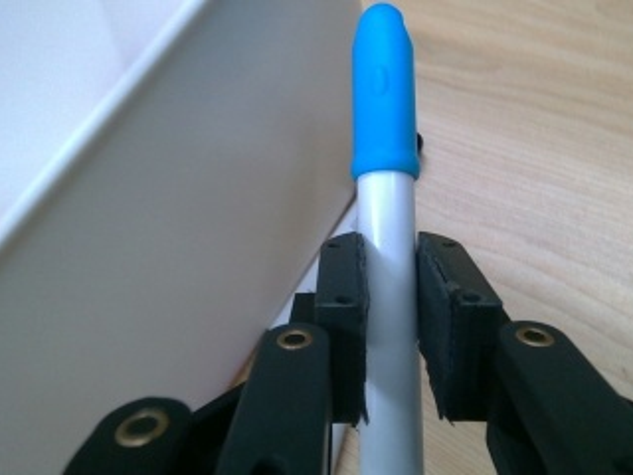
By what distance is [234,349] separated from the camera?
19.0 centimetres

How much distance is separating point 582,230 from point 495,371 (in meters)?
0.161

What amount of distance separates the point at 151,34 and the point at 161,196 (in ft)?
0.649

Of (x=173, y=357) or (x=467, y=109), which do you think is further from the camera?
(x=467, y=109)

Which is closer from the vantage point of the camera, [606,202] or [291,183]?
[291,183]

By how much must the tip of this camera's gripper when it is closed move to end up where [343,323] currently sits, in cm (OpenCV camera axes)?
(-1.3, 0.8, -3.9)

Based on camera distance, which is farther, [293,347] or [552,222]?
[552,222]

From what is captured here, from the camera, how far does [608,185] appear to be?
0.199 m

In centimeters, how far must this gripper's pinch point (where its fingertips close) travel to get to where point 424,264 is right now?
2.3

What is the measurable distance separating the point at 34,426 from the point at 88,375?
16mm

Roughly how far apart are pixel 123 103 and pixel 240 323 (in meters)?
0.111

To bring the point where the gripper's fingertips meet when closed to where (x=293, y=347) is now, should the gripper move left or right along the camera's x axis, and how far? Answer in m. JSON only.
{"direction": "left", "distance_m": 0.021}

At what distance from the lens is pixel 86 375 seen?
0.398 ft

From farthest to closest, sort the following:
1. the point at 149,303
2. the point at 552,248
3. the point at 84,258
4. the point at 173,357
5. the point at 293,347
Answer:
the point at 552,248 → the point at 173,357 → the point at 149,303 → the point at 84,258 → the point at 293,347

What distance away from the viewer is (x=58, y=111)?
0.255 meters

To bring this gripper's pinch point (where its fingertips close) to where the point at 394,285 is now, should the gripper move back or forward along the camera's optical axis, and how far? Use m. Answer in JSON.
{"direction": "back", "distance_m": 0.019}

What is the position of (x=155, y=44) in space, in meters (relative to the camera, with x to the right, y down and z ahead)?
(-0.034, -0.041, 0.093)

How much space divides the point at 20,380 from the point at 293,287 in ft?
0.396

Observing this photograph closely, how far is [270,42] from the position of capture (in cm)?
12.0

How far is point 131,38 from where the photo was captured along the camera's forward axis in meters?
0.264

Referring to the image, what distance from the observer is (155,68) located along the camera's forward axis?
0.094 meters

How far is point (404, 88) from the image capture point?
0.330 ft

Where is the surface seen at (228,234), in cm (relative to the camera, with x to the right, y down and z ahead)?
(-2.9, -0.1, 14.5)

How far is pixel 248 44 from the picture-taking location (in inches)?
4.48

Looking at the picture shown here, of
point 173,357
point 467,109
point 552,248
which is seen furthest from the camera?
point 467,109

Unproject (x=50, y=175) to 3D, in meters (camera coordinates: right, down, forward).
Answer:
(-0.051, -0.012, 0.087)
